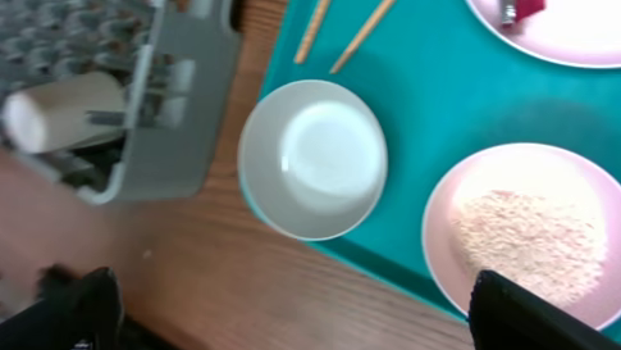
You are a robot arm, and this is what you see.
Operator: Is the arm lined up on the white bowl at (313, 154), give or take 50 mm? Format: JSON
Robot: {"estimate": false}
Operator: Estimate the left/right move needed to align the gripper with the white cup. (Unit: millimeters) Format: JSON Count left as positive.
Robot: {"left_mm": 213}
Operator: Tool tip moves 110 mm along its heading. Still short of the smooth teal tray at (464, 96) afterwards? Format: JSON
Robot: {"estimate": true}
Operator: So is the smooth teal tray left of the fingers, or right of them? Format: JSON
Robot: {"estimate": "right"}
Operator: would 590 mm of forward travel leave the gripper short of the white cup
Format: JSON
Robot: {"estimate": false}
